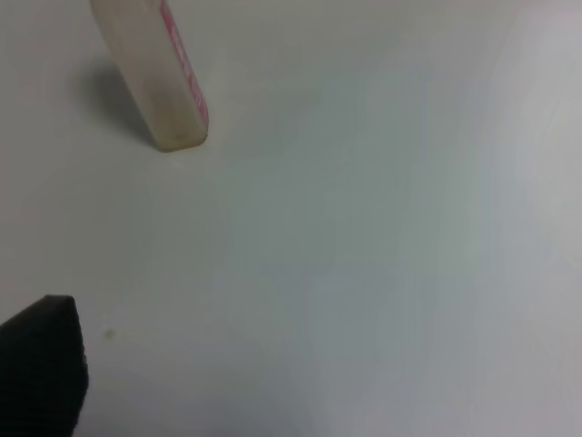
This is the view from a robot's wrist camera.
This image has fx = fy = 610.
Looking at this photo, what's the depth of the bottle? A rough figure will do.
=> 0.33 m.
Horizontal alignment with the bottle requires moving which way, left or right?
=> Left.
in gripper-cam coordinates, is the bottle an up move or a down move?
=> Up.
